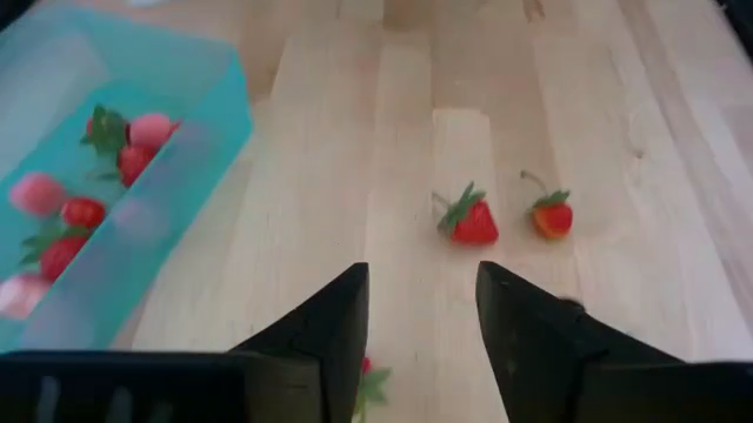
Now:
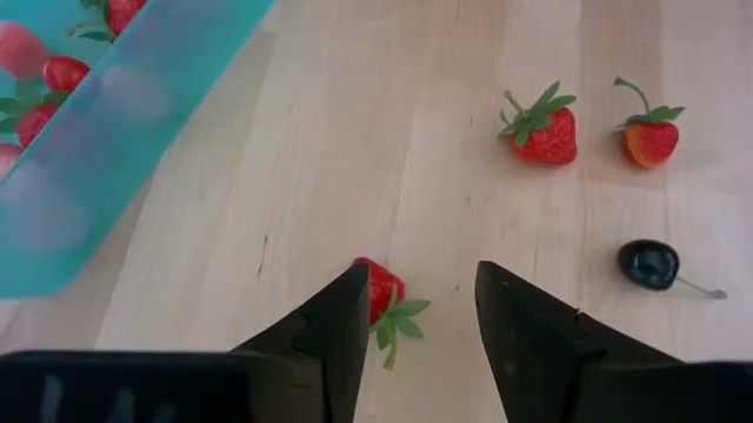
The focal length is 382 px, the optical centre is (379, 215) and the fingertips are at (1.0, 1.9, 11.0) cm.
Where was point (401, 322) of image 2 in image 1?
[370, 390]
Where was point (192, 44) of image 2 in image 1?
[188, 177]
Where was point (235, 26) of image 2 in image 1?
[221, 159]
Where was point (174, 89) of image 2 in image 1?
[173, 214]
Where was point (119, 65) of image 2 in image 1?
[133, 202]
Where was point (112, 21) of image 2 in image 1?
[122, 166]
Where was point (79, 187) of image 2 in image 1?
[92, 305]
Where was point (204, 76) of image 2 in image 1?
[196, 200]
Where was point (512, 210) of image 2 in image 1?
[455, 286]
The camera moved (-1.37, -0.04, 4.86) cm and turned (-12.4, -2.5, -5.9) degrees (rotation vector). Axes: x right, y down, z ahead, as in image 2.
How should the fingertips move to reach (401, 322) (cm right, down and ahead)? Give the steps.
In image 1: (370, 390)
Lens distortion: small
Without the rotation = (370, 390) rotated by (12.4, 2.5, 5.9) degrees = (374, 297)
Shift in x = 374 - 401 = -27 px
Pixels from centre = 374 - 379 = -5 px
Depth = (focal length * move right - pixels from centre * move ahead) / shift = (382 * (-1.37) - (-5) * 4.86) / (-27) = (-523.34 - (-24.3)) / (-27) = -499.04 / (-27) = 18.5 cm
Right of the camera = (x - centre x) * depth / focal length = (401 - 379) * 18.5 / 382 = 1.1 cm
Down from the camera = (y - centre y) * depth / focal length = (322 - 215) * 18.5 / 382 = 5.2 cm
From the fingertips = (right, down, depth) - fingertips = (1.1, 5.2, 18.5) - (1.0, 1.9, 11.0) = (0.1, 3.3, 7.5) cm
Is that point where the fingertips would close? no
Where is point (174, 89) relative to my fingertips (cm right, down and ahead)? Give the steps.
In image 1: (173, 214)
Lens distortion: small, but the shift is too small to rely on once the turn is undone
Estimated depth ~ 20.6 cm
Right of the camera = (x - centre x) * depth / focal length = (174 - 379) * 20.6 / 382 = -11.1 cm
Down from the camera = (y - centre y) * depth / focal length = (89 - 215) * 20.6 / 382 = -6.8 cm
From the fingertips = (right, down, depth) - fingertips = (-11.1, -6.8, 20.6) - (1.0, 1.9, 11.0) = (-12.1, -8.7, 9.6) cm
Is that point where the fingertips would close? no
